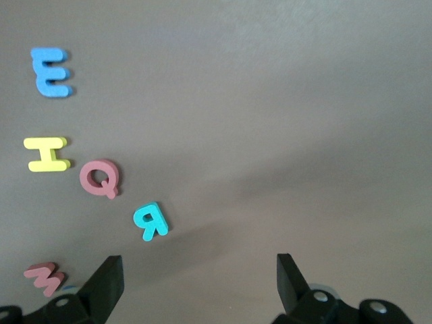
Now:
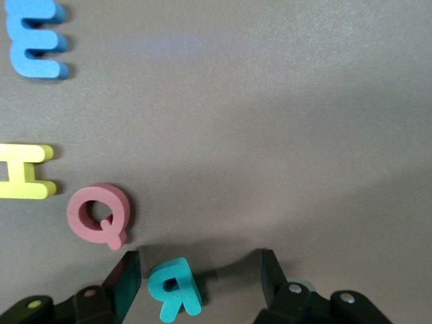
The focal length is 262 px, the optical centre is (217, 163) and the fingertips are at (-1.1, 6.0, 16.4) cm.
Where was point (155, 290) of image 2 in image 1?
[138, 221]
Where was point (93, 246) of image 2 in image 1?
[97, 198]
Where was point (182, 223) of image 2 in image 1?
[153, 180]
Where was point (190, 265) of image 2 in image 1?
[159, 205]
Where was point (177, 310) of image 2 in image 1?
[153, 232]
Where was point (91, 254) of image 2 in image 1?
[96, 203]
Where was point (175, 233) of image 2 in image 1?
[148, 187]
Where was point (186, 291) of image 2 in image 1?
[157, 221]
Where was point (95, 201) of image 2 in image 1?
[96, 169]
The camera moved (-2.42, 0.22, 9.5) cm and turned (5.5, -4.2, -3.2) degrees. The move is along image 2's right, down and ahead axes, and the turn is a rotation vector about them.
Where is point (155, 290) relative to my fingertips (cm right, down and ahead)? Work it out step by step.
Match in image 1: (138, 221)
Lens distortion: small
Corrected for the turn = (138, 221) rotated by (-5.5, 4.2, 3.2) degrees = (153, 243)
Shift in y = 243 - 290 = -47 px
Pixels from centre = 243 - 163 = 80 px
Depth = (focal length * move down - pixels from centre * move ahead) / shift = (262 * 0.22 - 80 * 9.5) / (-47) = (57.64 - 760) / (-47) = -702.36 / (-47) = 14.9 cm
Right of the camera = (x - centre x) * depth / focal length = (155 - 217) * 14.9 / 262 = -3.5 cm
Down from the camera = (y - centre y) * depth / focal length = (290 - 163) * 14.9 / 262 = 7.2 cm
Offset = (right, down, depth) - fingertips = (-3.5, 7.2, 14.9) - (-1.1, 6.0, 16.4) = (-2.4, 1.2, -1.5) cm
Between the fingers? maybe
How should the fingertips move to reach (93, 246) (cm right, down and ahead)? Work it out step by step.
Match in image 1: (97, 198)
Lens distortion: small
Corrected for the turn = (97, 198) rotated by (-5.5, 4.2, 3.2) degrees = (115, 216)
Shift in y = 216 - 246 = -30 px
Pixels from centre = 216 - 163 = 53 px
Depth = (focal length * move down - pixels from centre * move ahead) / shift = (262 * 0.22 - 53 * 9.5) / (-30) = (57.64 - 503.5) / (-30) = -445.86 / (-30) = 14.9 cm
Right of the camera = (x - centre x) * depth / focal length = (93 - 217) * 14.9 / 262 = -7.1 cm
Down from the camera = (y - centre y) * depth / focal length = (246 - 163) * 14.9 / 262 = 4.7 cm
Offset = (right, down, depth) - fingertips = (-7.1, 4.7, 14.9) - (-1.1, 6.0, 16.4) = (-6.0, -1.3, -1.5) cm
Between the fingers? no
